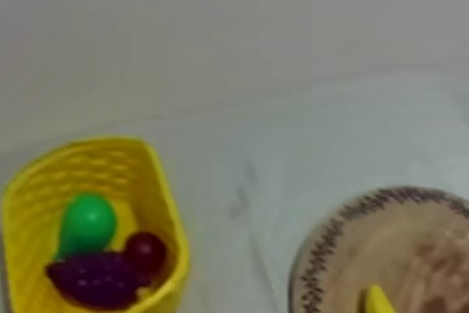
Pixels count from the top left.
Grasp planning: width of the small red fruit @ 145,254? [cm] 4 centimeters
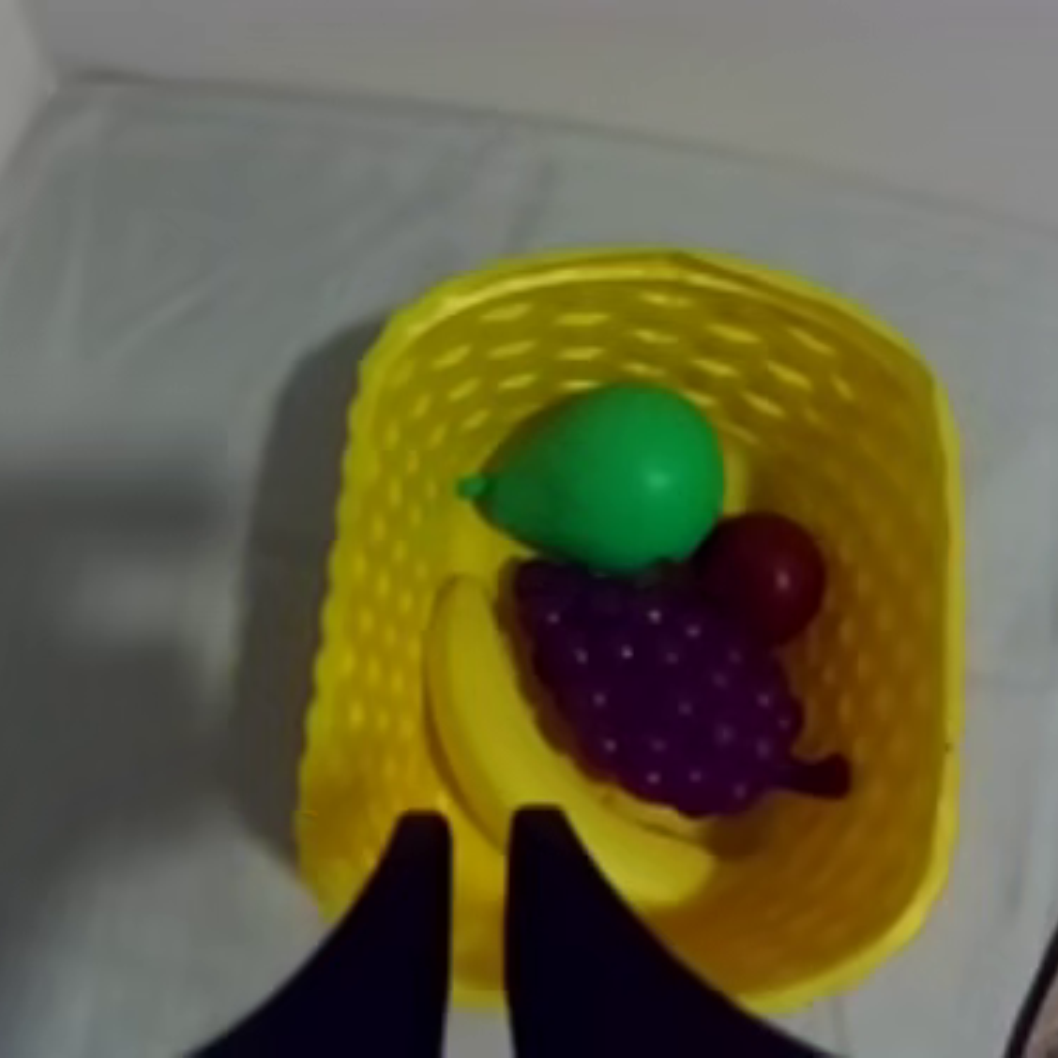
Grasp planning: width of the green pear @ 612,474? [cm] 8 centimeters
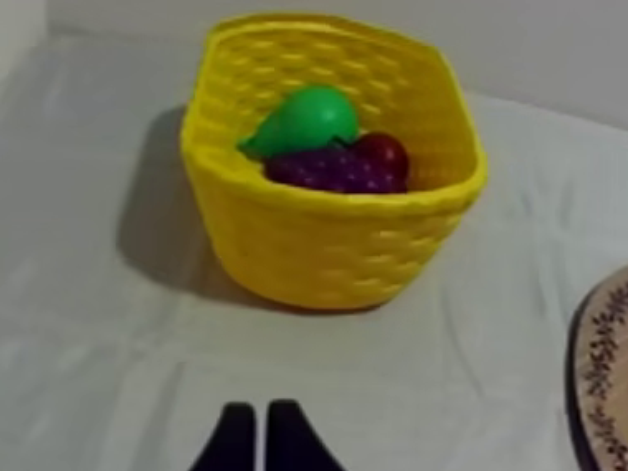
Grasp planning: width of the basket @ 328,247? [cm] 18 centimeters
